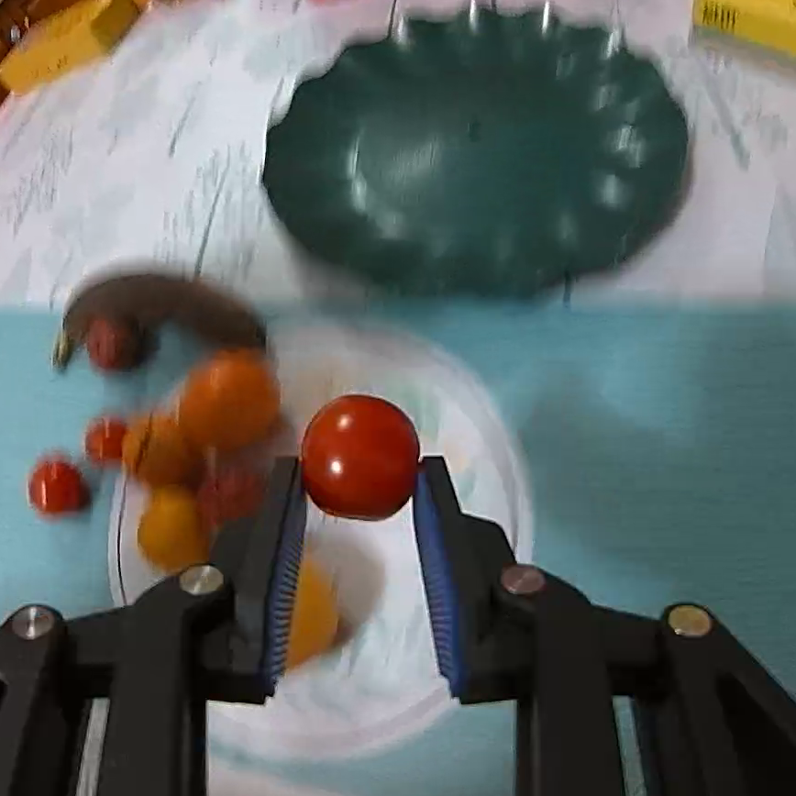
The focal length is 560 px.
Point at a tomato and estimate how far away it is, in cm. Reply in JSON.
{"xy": [358, 450], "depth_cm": 11.2}
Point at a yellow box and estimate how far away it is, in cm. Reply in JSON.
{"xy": [82, 32], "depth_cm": 51.4}
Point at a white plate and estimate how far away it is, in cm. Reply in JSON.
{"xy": [379, 690], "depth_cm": 18.8}
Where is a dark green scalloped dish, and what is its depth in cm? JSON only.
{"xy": [485, 152], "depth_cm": 29.3}
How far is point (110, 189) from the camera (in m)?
0.396
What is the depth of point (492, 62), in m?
0.328
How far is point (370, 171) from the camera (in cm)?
31.3
